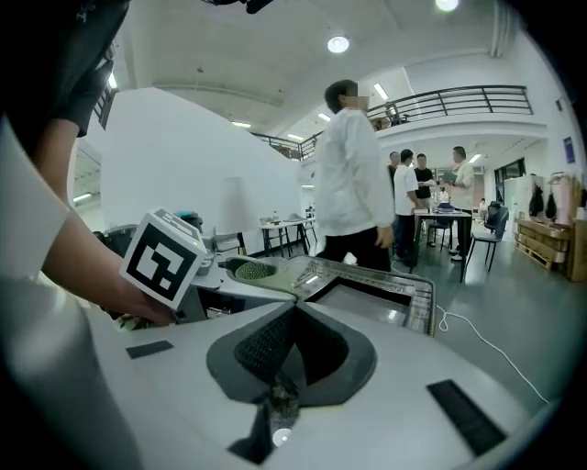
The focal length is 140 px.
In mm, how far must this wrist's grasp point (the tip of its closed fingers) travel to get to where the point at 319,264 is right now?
497

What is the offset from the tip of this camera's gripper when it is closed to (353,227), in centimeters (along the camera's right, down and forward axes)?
(30.2, -8.8, 55.7)

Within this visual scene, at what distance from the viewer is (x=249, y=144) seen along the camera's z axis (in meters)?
2.397

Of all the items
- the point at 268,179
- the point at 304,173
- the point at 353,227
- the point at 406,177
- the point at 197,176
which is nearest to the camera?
the point at 353,227

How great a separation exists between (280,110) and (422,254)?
6.976 metres

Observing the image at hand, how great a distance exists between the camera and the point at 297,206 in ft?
10.953

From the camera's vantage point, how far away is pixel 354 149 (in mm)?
514

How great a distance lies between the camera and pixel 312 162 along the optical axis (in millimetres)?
4698

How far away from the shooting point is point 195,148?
5.707ft

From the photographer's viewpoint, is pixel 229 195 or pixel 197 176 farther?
pixel 197 176

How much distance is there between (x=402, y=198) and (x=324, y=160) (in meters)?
1.538

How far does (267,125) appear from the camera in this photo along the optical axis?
572.5 cm

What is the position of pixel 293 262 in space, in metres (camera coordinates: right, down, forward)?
(-0.004, 0.136, 0.644)

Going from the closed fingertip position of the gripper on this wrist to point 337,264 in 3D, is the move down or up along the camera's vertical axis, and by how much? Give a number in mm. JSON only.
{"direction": "down", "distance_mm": 74}

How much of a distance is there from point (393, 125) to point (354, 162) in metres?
4.281

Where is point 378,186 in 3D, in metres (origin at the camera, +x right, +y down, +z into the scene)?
(0.365, -0.207, 0.535)

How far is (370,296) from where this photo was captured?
329 millimetres

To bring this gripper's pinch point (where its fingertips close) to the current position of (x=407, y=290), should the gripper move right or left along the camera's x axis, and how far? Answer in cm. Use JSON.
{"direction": "right", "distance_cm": 31.0}

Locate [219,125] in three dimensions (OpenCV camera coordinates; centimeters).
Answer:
(-136.8, -198.4, 195.6)

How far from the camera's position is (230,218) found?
15.51 inches

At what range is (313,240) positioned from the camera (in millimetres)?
3503

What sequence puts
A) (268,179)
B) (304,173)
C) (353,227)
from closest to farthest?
(353,227), (268,179), (304,173)

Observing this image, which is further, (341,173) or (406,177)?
(406,177)

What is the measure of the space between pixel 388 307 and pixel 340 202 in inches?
20.00

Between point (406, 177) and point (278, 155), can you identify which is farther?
point (278, 155)

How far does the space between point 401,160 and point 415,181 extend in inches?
14.99

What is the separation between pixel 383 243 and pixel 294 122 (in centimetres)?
649.6
